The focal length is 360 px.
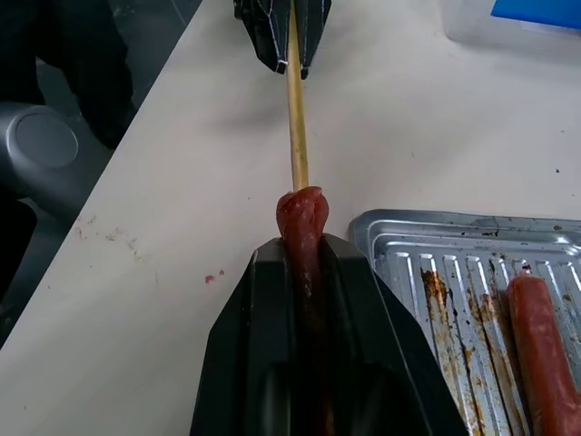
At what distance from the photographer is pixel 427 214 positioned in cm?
18.2

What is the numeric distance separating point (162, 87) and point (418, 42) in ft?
0.651

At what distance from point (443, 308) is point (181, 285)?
0.120 metres

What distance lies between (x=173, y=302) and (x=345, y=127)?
142 mm

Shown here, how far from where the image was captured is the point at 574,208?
0.210 meters

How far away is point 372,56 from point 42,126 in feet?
0.997

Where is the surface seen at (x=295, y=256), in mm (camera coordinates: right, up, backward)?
(2, -9, -86)

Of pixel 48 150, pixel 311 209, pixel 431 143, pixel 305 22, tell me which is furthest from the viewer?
pixel 48 150

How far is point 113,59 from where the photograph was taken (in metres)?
0.809

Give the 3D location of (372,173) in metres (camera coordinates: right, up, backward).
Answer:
(0.049, 0.025, -0.202)

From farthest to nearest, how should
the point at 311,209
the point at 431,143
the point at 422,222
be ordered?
the point at 431,143 → the point at 422,222 → the point at 311,209

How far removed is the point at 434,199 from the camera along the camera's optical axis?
0.197 metres

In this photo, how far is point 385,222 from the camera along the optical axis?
0.583 feet

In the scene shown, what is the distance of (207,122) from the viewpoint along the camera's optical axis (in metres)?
0.213

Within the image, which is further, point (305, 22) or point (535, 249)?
point (535, 249)

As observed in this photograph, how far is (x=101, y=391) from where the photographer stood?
0.133 metres

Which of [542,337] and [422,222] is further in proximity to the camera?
[422,222]

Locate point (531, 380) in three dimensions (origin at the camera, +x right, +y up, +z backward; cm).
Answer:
(10.0, -6.6, -14.4)

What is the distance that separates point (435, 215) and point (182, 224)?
12.7 centimetres

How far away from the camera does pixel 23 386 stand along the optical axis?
0.132m

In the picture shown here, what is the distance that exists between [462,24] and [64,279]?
31.4cm

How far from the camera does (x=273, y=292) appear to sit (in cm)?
6.9

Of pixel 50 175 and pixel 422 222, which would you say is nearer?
pixel 422 222
